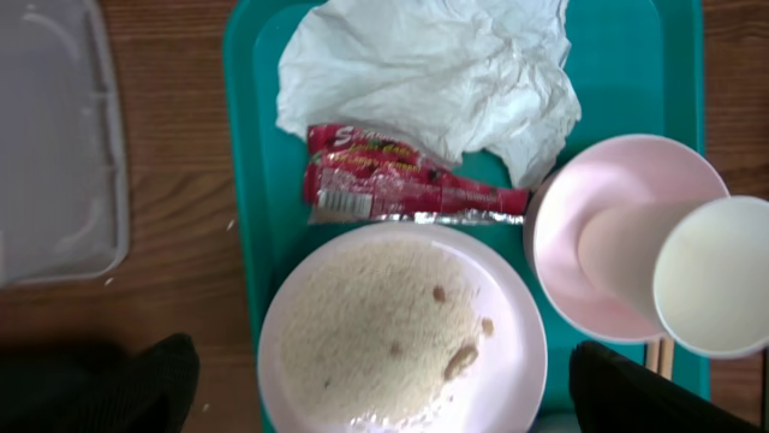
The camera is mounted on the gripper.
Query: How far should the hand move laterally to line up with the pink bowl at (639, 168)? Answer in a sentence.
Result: The left/right gap between the gripper fingers and the pink bowl at (639, 168) measures 14.8 cm right.
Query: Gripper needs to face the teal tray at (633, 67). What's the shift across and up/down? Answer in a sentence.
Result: In the wrist camera view, aligning the jaws with the teal tray at (633, 67) takes a move of 16.7 cm right and 4.8 cm up.
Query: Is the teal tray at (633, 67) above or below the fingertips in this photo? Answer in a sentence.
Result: The teal tray at (633, 67) appears above the fingertips in the photo.
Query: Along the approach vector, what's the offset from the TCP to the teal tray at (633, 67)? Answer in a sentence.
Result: The approach-axis offset between the TCP and the teal tray at (633, 67) is 20.9 cm.
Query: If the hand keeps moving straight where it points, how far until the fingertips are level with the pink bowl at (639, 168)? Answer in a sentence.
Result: For the fingertips to be even with the pink bowl at (639, 168), the arm must advance 14.5 cm.
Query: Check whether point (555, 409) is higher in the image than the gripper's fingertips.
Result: No.
